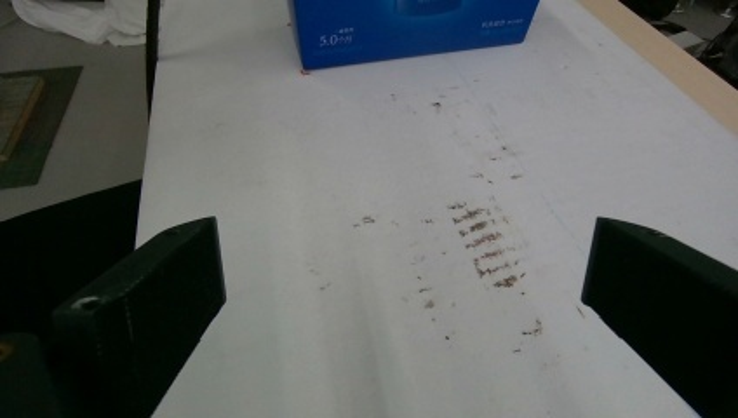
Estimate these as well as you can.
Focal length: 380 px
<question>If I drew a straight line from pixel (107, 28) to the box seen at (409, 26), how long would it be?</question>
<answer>1705 mm</answer>
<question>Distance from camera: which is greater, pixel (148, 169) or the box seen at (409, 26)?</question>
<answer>the box seen at (409, 26)</answer>
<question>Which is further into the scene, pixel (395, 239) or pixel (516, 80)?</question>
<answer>pixel (516, 80)</answer>
